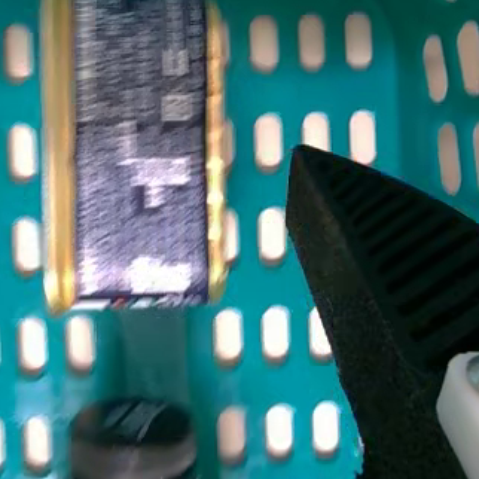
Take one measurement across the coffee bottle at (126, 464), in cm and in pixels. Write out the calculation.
True size ≈ 4.5 cm
Opposite edges: (69, 464), (195, 464)
Size in pixels = 195 - 69 = 126 px
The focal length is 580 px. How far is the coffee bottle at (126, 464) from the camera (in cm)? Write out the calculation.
Depth = focal length * true size / size in pixels = 580 * 4.5 / 126 = 20.7 cm
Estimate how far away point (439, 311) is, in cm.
8.2
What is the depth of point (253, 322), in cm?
22.9
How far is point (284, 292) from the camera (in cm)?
22.8
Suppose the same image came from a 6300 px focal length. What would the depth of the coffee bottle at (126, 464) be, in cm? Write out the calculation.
Depth = focal length * true size / size in pixels = 6300 * 4.5 / 126 = 225.0 cm
